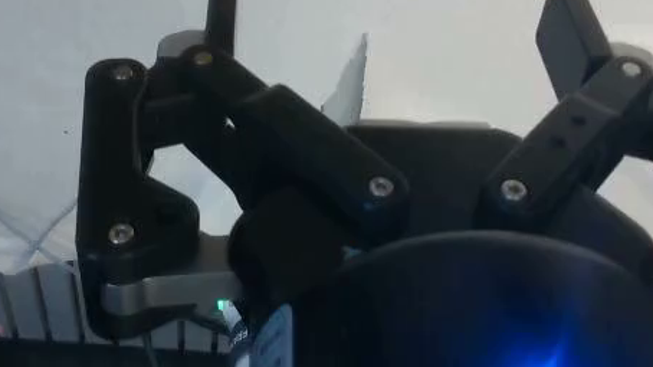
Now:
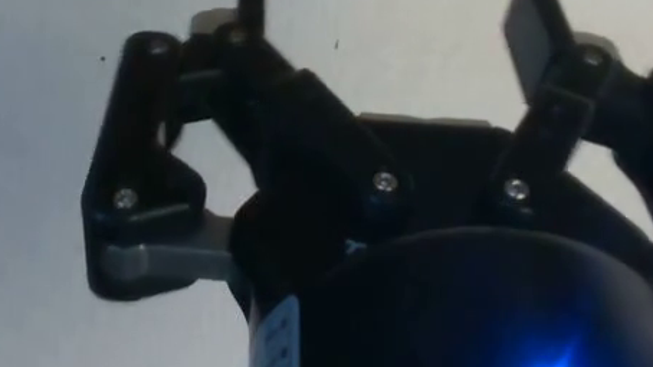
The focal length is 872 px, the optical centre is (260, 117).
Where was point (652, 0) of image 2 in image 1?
out of view
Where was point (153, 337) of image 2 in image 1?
out of view
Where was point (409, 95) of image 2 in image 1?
out of view
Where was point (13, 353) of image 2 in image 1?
out of view
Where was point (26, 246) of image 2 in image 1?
out of view
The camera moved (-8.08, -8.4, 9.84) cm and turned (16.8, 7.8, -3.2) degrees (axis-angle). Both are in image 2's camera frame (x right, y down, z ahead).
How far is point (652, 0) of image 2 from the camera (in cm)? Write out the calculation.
In image 1: out of view, so can't triangulate
Depth: about 42.2 cm
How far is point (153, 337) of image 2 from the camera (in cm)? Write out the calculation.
In image 1: out of view, so can't triangulate
Depth: about 52.3 cm
